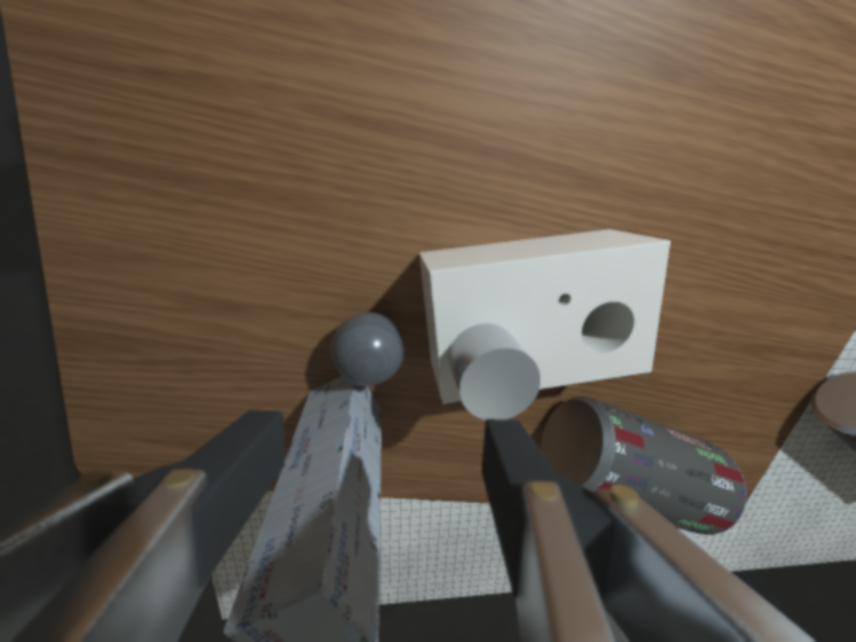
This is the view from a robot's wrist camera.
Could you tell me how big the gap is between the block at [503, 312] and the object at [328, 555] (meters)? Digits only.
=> 0.05
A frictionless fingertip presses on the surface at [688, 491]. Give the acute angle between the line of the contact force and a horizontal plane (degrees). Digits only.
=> 72
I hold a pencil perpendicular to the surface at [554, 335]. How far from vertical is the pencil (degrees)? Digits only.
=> 0
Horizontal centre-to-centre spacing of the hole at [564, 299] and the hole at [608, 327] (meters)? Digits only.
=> 0.03
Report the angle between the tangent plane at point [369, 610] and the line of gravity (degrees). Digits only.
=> 0
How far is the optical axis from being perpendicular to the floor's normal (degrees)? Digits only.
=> 68
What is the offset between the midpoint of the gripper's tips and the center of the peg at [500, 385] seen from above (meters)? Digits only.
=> 0.05
